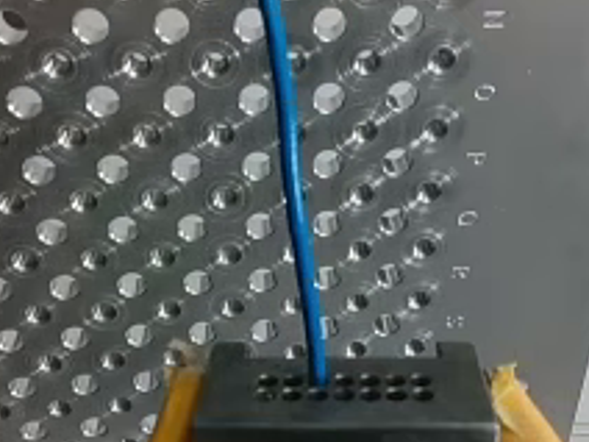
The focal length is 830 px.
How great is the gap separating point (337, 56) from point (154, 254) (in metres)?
0.081

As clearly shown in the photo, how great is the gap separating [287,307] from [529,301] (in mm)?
79

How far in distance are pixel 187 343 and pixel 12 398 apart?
0.063m

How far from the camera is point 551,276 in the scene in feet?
0.865

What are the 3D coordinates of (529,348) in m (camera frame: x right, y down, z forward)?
(0.080, 0.043, 0.279)

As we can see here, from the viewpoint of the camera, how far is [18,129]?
23.0 centimetres

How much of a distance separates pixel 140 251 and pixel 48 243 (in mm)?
26

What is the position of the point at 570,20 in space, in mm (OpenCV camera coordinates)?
(72, -52, 220)

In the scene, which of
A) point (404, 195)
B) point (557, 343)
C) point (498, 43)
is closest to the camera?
point (498, 43)

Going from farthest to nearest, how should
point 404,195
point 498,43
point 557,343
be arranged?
point 557,343 > point 404,195 > point 498,43

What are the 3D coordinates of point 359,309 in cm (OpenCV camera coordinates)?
(2.1, 2.9, 26.7)

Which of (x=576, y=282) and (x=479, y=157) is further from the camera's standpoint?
(x=576, y=282)

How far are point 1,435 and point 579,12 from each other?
227mm

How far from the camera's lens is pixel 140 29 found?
217mm

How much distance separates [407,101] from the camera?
0.756ft

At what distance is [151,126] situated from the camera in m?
0.231

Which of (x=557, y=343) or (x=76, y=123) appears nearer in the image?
(x=76, y=123)

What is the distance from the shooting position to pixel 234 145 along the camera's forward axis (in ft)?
0.772

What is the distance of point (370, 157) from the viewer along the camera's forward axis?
0.783 ft

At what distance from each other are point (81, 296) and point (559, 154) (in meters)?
0.149

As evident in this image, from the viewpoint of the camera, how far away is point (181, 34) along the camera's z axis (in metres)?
0.219

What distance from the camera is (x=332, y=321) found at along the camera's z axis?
0.270 meters

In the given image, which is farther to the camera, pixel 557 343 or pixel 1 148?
pixel 557 343
